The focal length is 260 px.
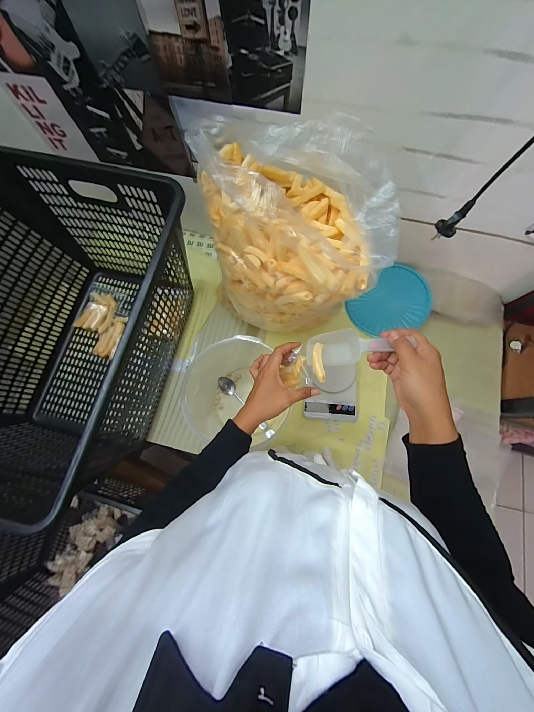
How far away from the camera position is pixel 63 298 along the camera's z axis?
0.71 metres

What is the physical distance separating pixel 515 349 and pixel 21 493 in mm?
1487

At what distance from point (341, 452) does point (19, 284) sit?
33.85 inches

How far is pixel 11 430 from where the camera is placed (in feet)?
1.98

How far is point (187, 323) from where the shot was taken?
2.360ft

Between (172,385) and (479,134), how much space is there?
761mm

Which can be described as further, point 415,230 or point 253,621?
point 415,230

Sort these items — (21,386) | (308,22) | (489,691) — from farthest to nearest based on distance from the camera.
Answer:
1. (21,386)
2. (308,22)
3. (489,691)

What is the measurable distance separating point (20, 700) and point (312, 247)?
460 millimetres

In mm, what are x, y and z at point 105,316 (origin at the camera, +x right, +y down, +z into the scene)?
(-451, -109, 725)

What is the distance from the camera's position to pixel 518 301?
2.331 ft

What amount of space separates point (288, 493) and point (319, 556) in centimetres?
6.2

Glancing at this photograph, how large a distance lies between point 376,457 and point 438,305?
0.42 m

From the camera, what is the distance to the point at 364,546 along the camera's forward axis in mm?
222

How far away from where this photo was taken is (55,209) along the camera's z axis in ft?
1.93

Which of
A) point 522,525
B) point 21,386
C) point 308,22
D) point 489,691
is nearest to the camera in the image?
point 489,691

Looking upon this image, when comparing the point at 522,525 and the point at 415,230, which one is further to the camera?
the point at 522,525

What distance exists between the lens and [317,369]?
1.230 ft

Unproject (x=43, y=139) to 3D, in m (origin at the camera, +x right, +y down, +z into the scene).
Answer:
(-0.515, -0.498, 0.600)

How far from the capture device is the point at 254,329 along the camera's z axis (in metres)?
0.71

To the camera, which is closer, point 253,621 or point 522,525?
point 253,621

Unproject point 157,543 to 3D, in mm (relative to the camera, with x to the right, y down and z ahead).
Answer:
(-98, 167, 232)

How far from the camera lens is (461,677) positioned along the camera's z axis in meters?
0.16
